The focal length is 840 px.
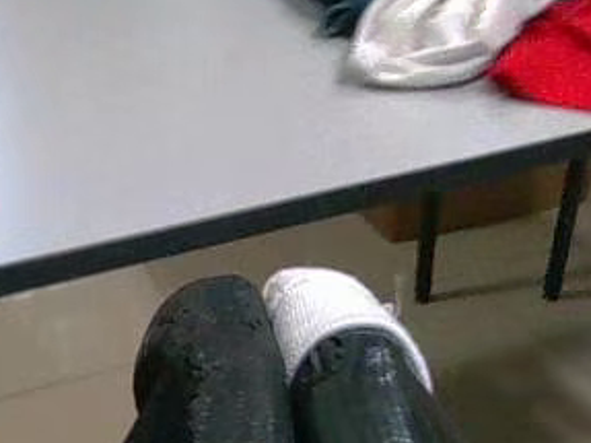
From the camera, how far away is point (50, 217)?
1.209ft

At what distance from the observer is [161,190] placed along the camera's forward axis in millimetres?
393

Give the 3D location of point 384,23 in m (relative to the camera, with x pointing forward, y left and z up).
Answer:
(0.522, -0.052, 0.119)

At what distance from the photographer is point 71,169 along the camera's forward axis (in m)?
0.413

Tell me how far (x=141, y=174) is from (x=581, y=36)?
29.7 centimetres

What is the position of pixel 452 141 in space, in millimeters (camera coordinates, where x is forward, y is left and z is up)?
(445, -79, 41)

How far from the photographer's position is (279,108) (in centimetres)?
48.0

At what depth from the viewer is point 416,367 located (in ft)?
0.254

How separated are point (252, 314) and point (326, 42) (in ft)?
1.704

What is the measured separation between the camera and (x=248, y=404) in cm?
6.7

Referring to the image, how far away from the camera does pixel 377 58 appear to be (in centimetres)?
50.8

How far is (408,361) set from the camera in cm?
7.7

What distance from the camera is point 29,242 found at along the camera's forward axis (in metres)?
0.348

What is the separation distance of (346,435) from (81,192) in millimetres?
341

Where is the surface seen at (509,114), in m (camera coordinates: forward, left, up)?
(0.473, -0.115, 0.057)

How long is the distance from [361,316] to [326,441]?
0.017 meters
